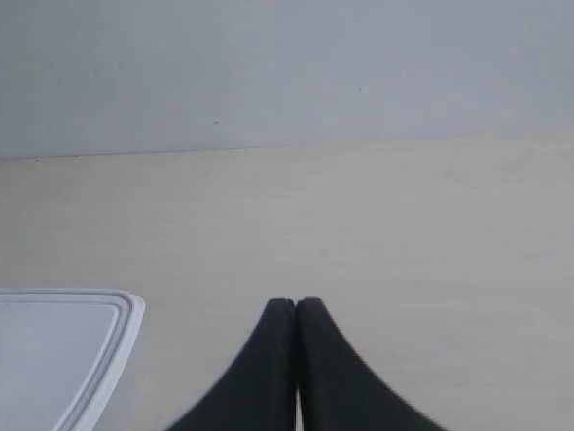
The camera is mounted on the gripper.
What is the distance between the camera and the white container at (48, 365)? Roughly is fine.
12 inches
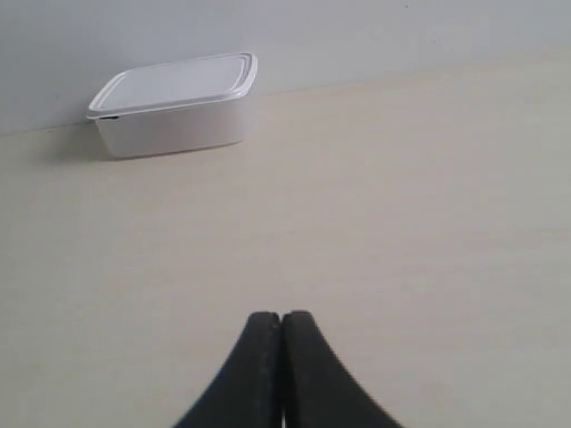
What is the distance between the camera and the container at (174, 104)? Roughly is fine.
23 inches
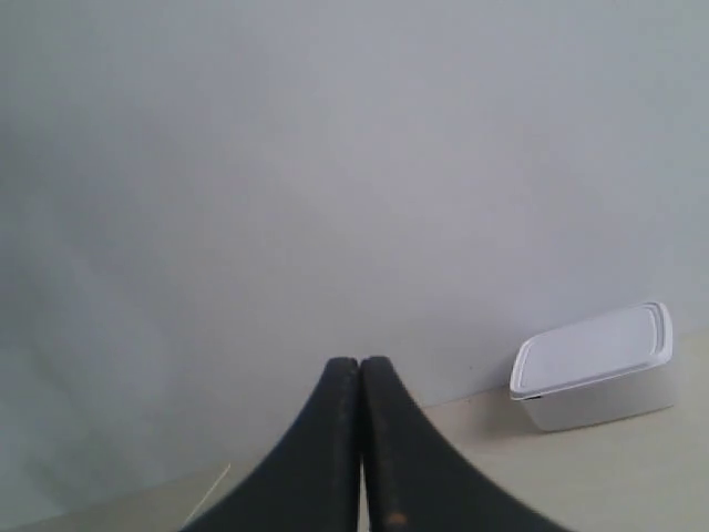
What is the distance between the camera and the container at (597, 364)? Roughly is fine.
24 inches
